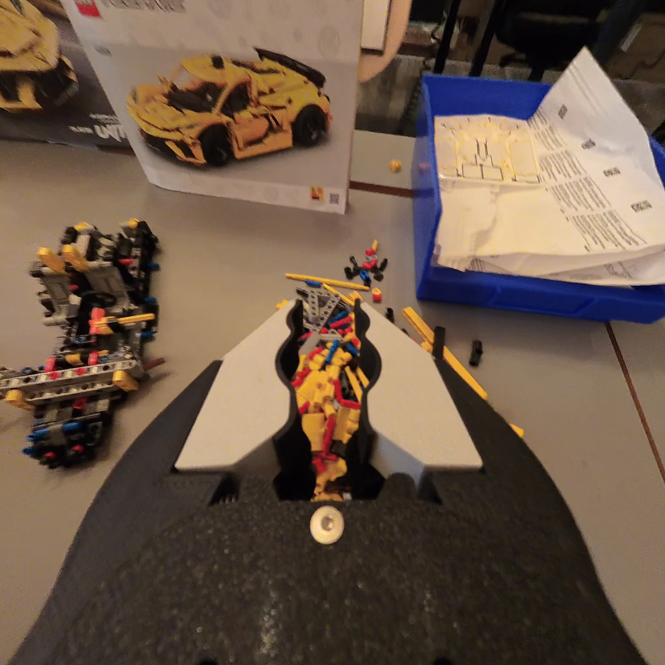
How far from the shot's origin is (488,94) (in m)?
0.35

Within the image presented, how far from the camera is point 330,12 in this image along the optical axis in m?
0.23

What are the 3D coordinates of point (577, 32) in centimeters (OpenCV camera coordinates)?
(121.9, -149.2, 138.5)

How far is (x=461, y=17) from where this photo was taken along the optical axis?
8.537ft

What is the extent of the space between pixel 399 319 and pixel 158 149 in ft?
1.14

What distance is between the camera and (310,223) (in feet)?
1.13

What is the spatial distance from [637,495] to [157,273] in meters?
0.45

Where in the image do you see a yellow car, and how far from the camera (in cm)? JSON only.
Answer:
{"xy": [233, 108], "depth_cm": 29.0}

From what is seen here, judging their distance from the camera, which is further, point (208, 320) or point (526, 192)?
point (526, 192)

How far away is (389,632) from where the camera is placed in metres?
0.04

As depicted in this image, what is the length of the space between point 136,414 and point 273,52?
0.33m

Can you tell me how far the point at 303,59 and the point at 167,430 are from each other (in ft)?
1.08

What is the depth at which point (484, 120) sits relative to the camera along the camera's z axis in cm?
34.9

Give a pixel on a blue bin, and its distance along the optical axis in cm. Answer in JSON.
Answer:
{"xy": [504, 295], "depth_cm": 23.7}

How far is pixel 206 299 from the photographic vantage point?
277 mm

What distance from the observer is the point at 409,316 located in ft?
0.87

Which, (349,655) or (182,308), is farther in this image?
(182,308)

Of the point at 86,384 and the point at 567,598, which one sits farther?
the point at 86,384

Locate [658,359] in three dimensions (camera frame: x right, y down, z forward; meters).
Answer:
(0.298, 0.025, 0.255)

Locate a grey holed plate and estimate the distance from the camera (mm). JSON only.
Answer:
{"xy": [318, 300], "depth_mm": 274}
